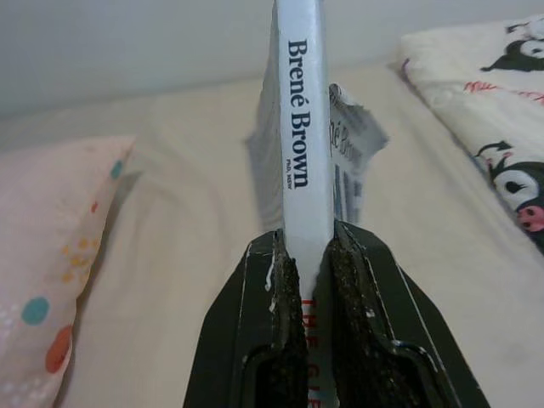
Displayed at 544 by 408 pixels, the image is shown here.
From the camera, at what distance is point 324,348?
84 millimetres

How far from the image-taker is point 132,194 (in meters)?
0.604

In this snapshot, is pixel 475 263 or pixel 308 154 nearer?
pixel 308 154

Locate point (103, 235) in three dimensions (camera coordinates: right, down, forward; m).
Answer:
(-0.275, 0.046, 0.542)

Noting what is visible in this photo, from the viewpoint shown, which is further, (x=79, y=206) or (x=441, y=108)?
(x=441, y=108)

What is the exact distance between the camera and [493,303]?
41.7 cm

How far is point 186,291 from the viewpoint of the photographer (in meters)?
0.464

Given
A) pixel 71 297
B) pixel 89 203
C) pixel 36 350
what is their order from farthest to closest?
pixel 89 203 → pixel 71 297 → pixel 36 350

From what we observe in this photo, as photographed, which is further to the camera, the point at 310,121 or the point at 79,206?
the point at 79,206

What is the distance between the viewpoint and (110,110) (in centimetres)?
84.2

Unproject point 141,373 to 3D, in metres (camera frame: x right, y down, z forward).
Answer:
(-0.155, 0.190, 0.392)

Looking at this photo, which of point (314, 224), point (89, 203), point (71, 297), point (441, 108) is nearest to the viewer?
point (314, 224)

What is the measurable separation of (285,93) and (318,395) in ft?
0.251

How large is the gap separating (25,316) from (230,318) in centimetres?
38.0

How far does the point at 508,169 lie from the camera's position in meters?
0.516

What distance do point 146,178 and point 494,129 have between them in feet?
1.984

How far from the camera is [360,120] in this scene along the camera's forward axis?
14.5cm

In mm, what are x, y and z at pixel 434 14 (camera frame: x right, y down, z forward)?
(388, -475, 848)

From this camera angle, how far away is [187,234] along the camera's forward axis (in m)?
0.532

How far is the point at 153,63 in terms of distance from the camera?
0.844 metres

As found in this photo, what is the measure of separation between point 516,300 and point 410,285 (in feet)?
1.467

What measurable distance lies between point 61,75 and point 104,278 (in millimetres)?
624

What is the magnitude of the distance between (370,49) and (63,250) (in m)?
0.817
